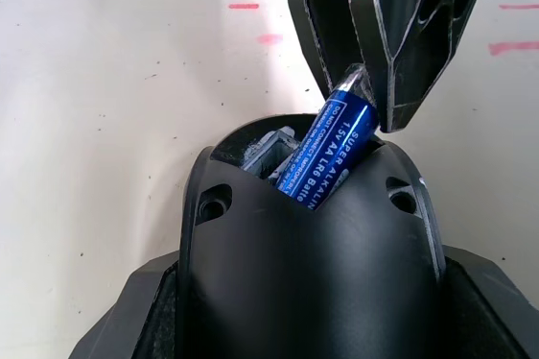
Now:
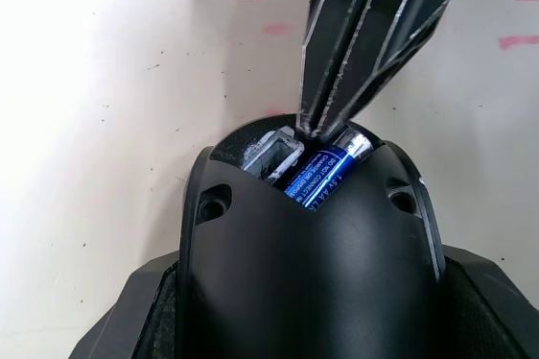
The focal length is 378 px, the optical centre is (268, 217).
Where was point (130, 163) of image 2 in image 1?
[128, 171]
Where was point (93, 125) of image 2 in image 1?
[89, 134]
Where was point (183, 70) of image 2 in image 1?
[180, 79]
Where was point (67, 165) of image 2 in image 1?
[63, 174]
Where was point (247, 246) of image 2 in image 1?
[250, 248]
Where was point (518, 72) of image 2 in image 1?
[509, 77]
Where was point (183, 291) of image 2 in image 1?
on the gripper
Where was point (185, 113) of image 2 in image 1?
[182, 121]
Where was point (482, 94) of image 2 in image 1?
[476, 98]
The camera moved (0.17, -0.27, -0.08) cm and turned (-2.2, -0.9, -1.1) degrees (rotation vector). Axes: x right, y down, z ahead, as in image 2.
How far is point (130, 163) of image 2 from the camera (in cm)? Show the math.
Same point in image 1: (128, 171)
Lens distortion: small
With the camera's turn undone = (128, 171) rotated by (2.2, 0.9, 1.1) degrees = (135, 154)
Disparity in y = 154 - 163 = -9 px, too small to triangulate
Depth by eye: about 12.2 cm
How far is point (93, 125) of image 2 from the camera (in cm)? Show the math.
Same point in image 1: (89, 134)
Lens distortion: small
With the camera's turn undone = (89, 134) rotated by (2.2, 0.9, 1.1) degrees = (96, 116)
Disparity in y = 116 - 125 = -9 px, too small to triangulate
Depth by eye: about 12.6 cm
